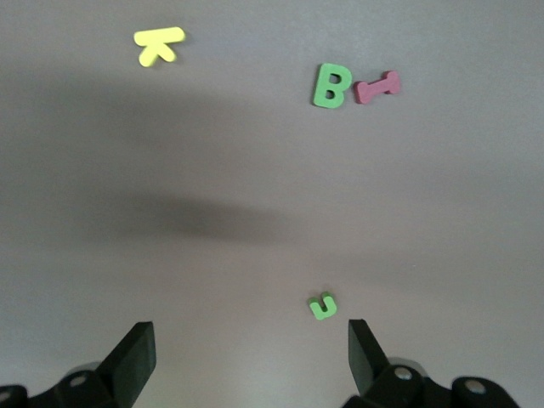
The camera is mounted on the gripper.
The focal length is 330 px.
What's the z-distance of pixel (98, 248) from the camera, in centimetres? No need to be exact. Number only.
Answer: 29
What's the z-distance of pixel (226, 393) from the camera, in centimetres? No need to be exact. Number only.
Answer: 37
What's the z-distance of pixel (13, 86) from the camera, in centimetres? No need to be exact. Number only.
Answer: 23
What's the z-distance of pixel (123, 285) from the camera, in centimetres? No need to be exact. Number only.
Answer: 30
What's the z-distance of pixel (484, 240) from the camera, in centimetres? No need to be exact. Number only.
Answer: 32
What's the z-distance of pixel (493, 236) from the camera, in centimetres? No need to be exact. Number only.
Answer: 32
